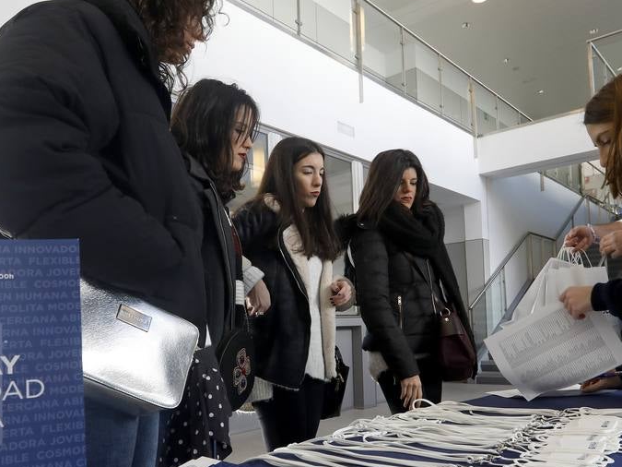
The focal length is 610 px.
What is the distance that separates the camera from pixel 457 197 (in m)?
8.10

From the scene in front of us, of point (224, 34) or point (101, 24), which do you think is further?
point (224, 34)

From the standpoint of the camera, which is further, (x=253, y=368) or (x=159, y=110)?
(x=253, y=368)

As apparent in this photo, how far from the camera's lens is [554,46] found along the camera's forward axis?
1085 centimetres

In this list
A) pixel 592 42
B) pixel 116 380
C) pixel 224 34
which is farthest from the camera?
pixel 592 42

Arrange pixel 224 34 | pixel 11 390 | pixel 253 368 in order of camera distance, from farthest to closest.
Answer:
pixel 224 34 > pixel 253 368 > pixel 11 390

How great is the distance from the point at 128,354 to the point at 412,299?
4.35ft

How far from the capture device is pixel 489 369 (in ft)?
21.9

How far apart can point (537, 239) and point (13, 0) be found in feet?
24.3

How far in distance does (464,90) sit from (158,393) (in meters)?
8.15

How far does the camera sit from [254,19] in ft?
17.4

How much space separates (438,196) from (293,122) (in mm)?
3163

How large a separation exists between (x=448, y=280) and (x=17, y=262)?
174 centimetres

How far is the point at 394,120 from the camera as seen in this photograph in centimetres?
694

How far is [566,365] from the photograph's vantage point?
4.23 ft

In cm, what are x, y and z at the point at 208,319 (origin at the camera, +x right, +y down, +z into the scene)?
(-19, 17, 117)

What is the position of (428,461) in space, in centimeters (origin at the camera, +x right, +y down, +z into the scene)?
(16, 31, 80)

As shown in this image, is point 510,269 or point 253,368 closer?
point 253,368

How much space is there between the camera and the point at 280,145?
6.43 feet

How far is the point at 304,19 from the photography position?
5.93 metres

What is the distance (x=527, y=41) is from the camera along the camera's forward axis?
34.8 feet

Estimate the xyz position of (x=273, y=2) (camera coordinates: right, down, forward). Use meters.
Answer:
(-0.31, -1.98, 5.58)

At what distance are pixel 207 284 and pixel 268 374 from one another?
0.65 meters
